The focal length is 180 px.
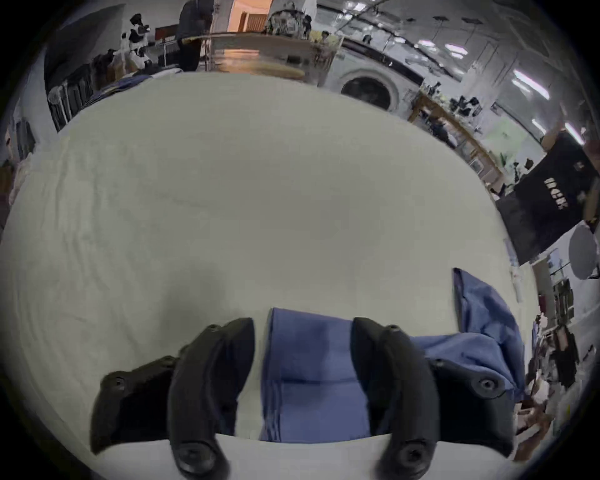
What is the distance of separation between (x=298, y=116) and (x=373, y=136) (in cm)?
17.9

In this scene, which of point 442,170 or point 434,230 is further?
point 442,170

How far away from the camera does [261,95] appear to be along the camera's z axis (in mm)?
319

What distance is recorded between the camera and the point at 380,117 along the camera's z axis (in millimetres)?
457

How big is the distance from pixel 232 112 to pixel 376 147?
289 mm

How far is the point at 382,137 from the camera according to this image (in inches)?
13.99

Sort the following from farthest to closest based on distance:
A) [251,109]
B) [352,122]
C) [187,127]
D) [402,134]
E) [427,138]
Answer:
1. [427,138]
2. [402,134]
3. [352,122]
4. [251,109]
5. [187,127]

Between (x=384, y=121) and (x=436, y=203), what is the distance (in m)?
0.346

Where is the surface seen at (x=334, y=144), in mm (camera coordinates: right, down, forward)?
(59, -163, 271)

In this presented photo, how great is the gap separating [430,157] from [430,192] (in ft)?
0.763

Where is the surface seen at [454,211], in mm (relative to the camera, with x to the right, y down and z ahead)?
(346, -64, 299)

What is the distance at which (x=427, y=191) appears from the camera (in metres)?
0.293

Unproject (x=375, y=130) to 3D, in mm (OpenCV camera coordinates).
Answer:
(188, -274, 365)

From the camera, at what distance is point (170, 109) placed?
0.231 m

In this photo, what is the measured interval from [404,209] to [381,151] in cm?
14.7

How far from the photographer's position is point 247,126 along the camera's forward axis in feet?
0.800

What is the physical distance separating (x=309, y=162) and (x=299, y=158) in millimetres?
15

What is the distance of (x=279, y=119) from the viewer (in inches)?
10.66

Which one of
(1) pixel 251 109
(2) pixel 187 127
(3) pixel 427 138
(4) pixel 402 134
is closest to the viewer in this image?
(2) pixel 187 127

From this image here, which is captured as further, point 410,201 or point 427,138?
point 427,138

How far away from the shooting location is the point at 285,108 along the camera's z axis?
11.84 inches

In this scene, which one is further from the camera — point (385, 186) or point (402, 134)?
point (402, 134)

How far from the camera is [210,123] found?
0.756ft
